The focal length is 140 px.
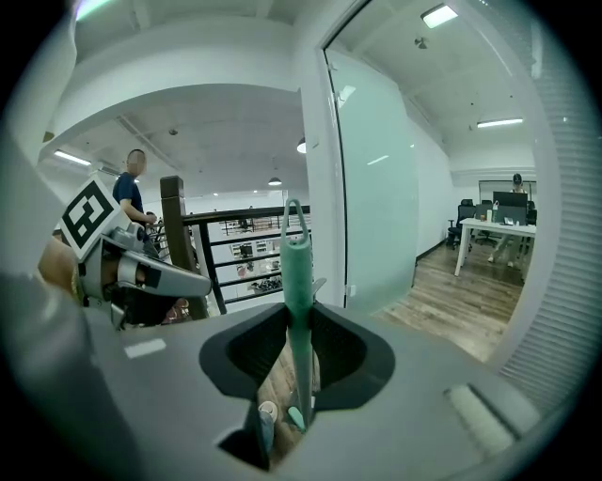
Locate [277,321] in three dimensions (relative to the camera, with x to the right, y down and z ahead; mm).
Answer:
(-18, 63, 93)

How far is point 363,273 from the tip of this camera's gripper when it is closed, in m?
1.008

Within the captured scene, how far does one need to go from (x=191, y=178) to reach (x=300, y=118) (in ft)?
13.558

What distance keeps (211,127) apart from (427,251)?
5752mm

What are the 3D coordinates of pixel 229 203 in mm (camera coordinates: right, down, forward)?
(-2711, -1199, 4907)

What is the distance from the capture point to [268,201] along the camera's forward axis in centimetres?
546.2

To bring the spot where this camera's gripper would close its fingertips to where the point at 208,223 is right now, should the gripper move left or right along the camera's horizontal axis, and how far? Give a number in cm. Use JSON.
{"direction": "left", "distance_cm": 69.8}

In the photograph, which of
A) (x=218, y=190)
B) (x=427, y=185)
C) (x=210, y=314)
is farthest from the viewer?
(x=218, y=190)

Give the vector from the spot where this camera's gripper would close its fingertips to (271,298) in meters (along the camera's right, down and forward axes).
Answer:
(-0.290, 0.547, 1.163)

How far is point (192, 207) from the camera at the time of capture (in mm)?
4357

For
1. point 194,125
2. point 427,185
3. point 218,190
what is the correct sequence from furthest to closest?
point 218,190 > point 194,125 > point 427,185

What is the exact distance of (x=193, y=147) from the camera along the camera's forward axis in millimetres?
3164

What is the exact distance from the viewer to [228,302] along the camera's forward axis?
1.092m

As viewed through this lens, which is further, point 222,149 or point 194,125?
point 222,149

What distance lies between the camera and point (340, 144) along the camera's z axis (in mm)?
794

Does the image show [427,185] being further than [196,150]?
No

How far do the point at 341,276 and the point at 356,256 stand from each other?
0.167 m

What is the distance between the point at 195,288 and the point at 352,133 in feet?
3.604

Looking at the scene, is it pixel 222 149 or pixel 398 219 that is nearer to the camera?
pixel 398 219

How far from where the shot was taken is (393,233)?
104.7 cm

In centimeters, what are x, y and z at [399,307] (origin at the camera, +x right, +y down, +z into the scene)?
(92.5, 69.3, 111.9)

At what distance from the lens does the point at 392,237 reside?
1048 mm

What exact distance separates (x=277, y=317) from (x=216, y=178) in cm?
570.6

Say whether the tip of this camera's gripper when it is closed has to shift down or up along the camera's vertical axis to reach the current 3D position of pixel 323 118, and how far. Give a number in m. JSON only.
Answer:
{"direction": "up", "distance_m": 0.867}

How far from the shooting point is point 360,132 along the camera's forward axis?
2.707 ft

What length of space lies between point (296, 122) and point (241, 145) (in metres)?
1.788

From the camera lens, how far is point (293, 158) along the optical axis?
470.8 centimetres
